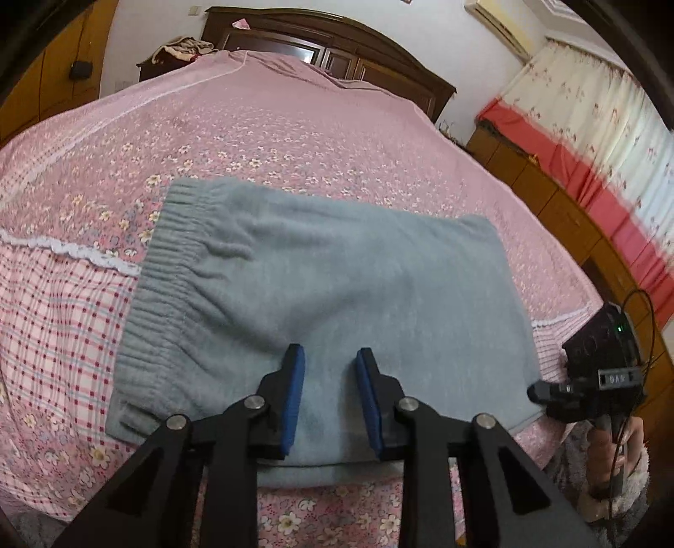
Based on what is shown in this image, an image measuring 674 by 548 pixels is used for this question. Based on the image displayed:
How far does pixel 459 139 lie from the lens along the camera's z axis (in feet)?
7.11

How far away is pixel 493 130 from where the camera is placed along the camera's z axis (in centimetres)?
182.4

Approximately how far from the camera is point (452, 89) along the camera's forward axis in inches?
66.38

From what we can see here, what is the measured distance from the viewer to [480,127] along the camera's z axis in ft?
6.40

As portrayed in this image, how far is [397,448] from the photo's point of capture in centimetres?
6.7

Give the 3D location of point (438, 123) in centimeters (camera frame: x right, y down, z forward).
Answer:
(108.5, -161.8, 203.2)

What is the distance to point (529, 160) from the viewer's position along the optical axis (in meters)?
1.54

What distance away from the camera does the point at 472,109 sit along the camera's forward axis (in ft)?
6.19

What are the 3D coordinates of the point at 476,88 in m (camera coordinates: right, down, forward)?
(1.476, -1.979, 1.694)

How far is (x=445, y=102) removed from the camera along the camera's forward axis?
180.6cm

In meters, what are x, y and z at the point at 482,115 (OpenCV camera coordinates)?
(1.577, -1.757, 1.876)

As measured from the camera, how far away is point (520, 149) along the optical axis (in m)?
1.60
